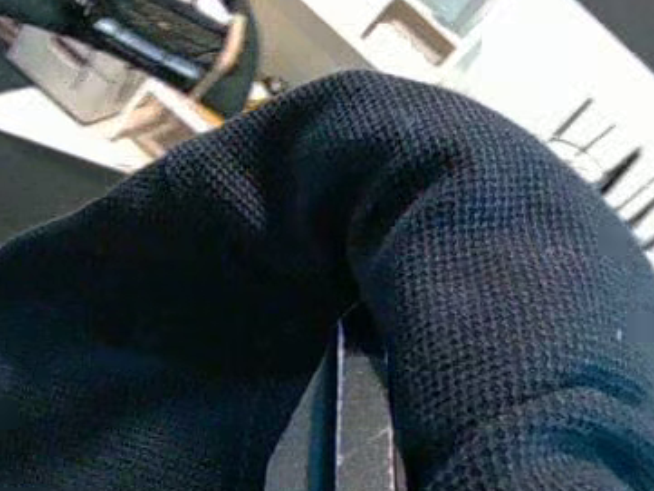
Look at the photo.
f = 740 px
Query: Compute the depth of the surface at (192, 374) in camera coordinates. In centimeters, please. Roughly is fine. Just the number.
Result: 11
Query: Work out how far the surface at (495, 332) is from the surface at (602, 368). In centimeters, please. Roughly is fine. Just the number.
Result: 1
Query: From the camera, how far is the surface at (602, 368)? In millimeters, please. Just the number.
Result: 70
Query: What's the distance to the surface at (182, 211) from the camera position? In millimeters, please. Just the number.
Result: 107
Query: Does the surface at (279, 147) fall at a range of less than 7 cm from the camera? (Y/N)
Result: N
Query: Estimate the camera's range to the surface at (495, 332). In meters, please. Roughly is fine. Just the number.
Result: 0.07
